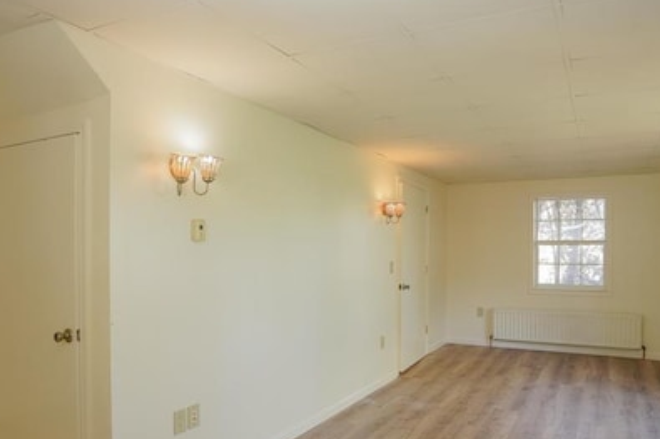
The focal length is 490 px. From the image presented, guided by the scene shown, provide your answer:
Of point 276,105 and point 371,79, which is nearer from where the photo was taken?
point 371,79

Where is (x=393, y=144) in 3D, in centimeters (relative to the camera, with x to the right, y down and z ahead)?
(60, -68, 446)

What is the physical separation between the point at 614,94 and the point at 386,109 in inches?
56.6

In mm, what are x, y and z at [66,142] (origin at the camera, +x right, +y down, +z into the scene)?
(-1307, -375, 2603)

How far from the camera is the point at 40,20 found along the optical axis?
7.38 ft

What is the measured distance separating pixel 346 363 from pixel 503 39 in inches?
117

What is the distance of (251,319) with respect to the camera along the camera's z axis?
10.5 ft

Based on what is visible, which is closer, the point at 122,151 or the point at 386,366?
the point at 122,151

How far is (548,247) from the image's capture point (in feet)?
20.7

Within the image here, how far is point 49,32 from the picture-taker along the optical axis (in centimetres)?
229

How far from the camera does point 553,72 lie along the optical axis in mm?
2605

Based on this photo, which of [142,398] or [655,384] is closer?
[142,398]

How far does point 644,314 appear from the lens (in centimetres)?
569

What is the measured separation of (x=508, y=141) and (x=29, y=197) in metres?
3.55

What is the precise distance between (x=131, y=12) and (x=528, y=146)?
11.5 feet

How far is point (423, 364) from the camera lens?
5.65 metres

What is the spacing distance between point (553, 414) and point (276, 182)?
2.96 m

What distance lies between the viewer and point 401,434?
3.52m

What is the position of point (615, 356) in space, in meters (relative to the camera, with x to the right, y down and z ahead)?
(3.65, 1.75, 5.76)

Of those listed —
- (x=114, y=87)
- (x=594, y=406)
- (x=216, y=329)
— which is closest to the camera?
(x=114, y=87)

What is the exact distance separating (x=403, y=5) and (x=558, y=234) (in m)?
5.23

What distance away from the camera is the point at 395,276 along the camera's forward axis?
521 cm

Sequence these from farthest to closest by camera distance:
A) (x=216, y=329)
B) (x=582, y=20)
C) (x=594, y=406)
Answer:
1. (x=594, y=406)
2. (x=216, y=329)
3. (x=582, y=20)
